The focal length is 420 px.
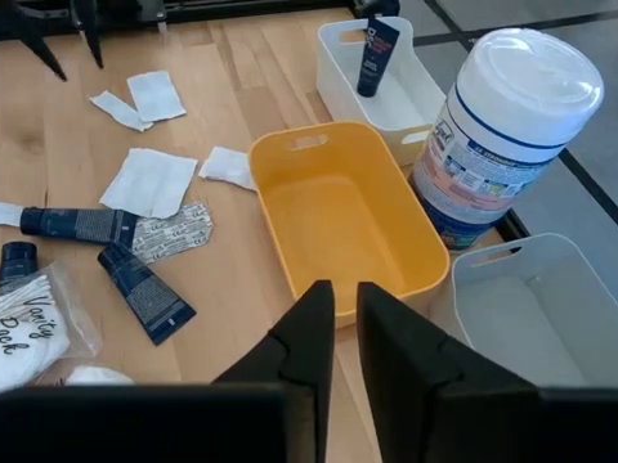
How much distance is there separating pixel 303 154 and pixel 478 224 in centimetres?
19.7

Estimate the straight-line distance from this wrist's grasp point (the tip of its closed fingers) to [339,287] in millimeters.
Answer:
325

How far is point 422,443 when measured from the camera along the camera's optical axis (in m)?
0.07

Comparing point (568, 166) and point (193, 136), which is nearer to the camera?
point (193, 136)

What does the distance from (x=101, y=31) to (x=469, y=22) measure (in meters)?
2.23

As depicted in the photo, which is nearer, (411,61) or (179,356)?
(179,356)

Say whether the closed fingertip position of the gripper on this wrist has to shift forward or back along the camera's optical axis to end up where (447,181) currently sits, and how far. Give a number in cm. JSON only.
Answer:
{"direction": "forward", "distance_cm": 27.5}

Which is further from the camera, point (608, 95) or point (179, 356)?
point (608, 95)

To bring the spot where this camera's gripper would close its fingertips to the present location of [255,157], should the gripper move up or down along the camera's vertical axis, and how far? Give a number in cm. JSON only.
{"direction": "up", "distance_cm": 9.3}

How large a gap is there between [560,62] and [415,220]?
0.17 metres

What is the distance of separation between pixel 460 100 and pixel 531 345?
0.26 meters

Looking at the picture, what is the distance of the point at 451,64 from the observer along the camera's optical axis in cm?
205.3

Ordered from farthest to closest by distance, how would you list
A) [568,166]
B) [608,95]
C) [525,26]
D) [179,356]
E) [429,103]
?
[525,26]
[608,95]
[568,166]
[429,103]
[179,356]

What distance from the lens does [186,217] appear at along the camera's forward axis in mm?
454

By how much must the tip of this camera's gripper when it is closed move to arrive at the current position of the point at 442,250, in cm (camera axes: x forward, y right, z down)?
(26.5, 10.9, -0.1)

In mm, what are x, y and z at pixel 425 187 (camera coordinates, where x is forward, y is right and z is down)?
(414, 115, -44)

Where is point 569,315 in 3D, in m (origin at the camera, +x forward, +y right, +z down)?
(0.415, 0.260, 0.084)

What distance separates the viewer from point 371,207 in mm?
478

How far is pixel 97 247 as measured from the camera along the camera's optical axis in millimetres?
425

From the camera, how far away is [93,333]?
0.38m

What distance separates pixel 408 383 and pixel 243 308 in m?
0.35

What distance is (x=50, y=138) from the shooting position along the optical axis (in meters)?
0.49

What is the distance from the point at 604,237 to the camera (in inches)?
63.04

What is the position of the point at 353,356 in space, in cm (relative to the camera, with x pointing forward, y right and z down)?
(39.9, 4.2, 11.9)

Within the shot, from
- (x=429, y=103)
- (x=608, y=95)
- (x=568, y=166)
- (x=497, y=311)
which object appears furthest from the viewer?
(x=608, y=95)

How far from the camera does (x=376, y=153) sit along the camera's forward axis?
44.8 centimetres
